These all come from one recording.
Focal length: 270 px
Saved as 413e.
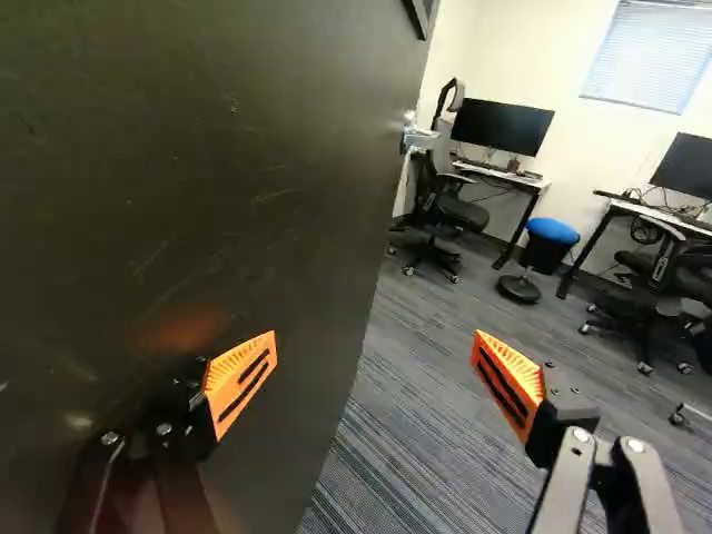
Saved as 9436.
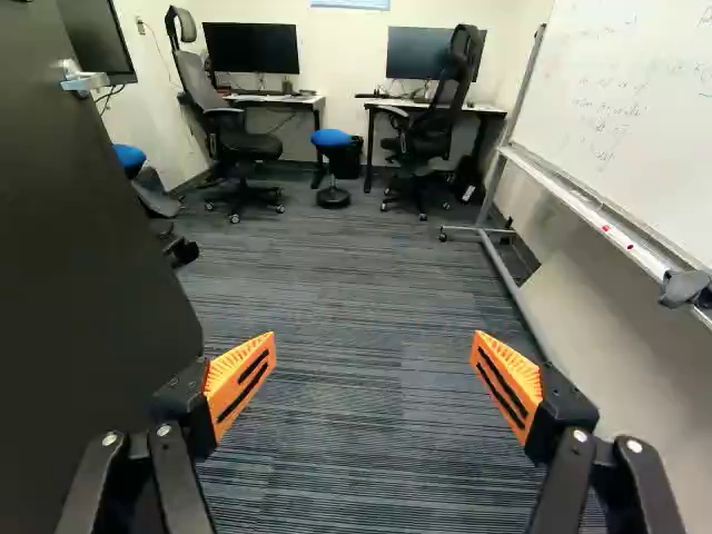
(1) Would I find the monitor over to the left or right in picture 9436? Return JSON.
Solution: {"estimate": "left"}
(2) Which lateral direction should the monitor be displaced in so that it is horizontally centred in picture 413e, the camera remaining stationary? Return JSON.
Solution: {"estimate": "left"}
